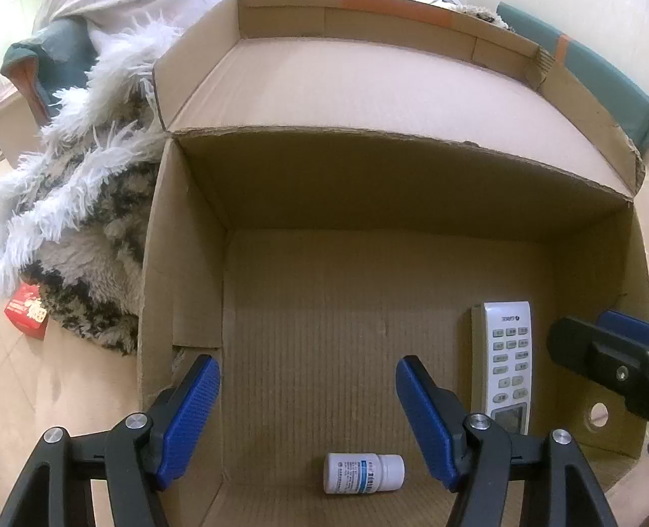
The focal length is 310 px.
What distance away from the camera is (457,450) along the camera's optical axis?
63 mm

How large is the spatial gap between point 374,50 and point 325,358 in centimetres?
21.7

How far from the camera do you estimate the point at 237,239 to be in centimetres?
20.0

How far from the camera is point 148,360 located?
87 millimetres

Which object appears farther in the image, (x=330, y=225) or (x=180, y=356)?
(x=330, y=225)

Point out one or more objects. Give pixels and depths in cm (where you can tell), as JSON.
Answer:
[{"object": "large open brown cardboard box", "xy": [180, 295], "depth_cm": 11.9}, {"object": "red printed carton", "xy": [27, 311]}, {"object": "light wood-look floor", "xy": [59, 397], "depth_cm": 16.5}]

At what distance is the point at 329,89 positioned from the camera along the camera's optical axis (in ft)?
0.430

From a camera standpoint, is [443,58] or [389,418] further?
[443,58]

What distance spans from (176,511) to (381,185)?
176 millimetres

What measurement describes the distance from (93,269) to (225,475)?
0.520 feet

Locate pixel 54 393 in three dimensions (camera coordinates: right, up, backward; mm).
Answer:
(-223, -106, -165)

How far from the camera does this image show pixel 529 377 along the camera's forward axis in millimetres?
174

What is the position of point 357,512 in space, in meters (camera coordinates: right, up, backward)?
(0.021, -0.138, -0.131)

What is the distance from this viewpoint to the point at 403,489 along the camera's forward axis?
0.154 metres

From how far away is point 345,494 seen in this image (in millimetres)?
152

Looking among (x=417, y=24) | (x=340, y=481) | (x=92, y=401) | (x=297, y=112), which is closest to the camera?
(x=297, y=112)

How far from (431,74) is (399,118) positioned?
0.086m

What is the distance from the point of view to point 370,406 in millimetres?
180
